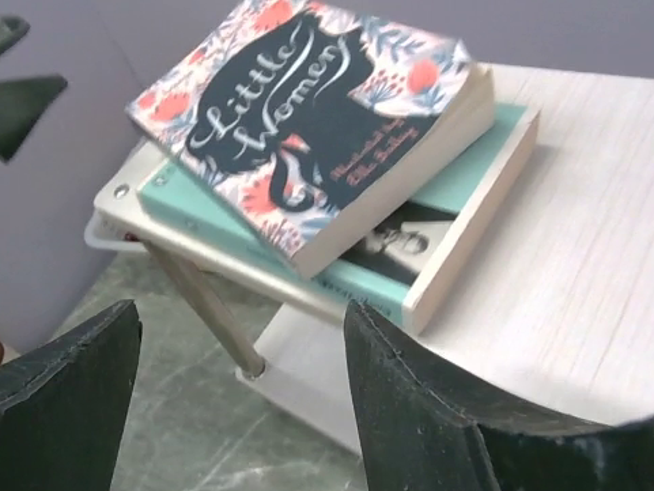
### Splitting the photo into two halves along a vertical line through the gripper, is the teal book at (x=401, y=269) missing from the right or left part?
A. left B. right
A.

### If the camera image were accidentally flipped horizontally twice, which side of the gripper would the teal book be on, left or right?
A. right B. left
A.

